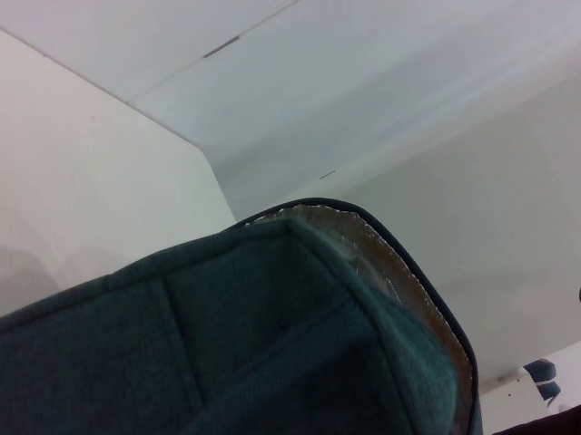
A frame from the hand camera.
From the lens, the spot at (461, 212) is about 1410 mm away.
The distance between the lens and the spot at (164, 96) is 616 mm.
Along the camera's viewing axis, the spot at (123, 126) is 565 mm out.
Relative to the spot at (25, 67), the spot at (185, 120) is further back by 266 mm.
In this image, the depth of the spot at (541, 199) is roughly 1384 mm.
